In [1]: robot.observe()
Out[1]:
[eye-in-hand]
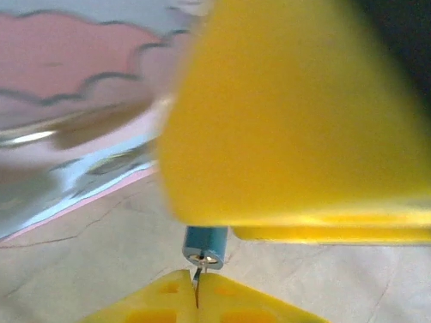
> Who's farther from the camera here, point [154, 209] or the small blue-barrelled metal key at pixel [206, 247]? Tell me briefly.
Point [154, 209] is deeper.
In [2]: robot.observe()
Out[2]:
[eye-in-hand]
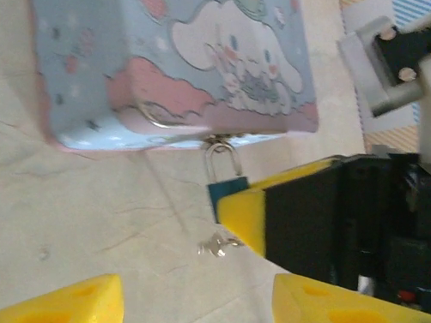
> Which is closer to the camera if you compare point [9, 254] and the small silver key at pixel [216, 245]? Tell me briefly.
Point [9, 254] is closer to the camera.
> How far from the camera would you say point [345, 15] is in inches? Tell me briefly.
I'd say 27.8 inches.
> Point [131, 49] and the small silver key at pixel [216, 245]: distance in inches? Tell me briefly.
I get 6.4 inches.
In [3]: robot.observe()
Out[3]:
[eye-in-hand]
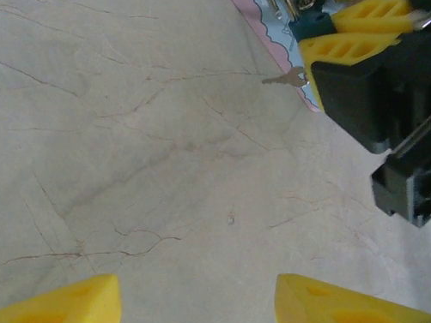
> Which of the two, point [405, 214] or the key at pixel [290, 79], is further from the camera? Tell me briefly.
The key at pixel [290, 79] is further away.
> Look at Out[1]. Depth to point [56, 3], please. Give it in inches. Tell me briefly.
About 5.3 inches.
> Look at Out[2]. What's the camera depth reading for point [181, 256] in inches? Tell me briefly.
Point [181, 256] sits about 8.8 inches away.
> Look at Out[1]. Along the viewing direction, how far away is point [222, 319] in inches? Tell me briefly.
I'd estimate 2.7 inches.
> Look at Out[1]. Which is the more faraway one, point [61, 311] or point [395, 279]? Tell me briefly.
I'd go with point [395, 279].
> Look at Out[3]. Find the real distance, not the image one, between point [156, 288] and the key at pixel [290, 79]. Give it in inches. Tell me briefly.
About 6.7 inches.
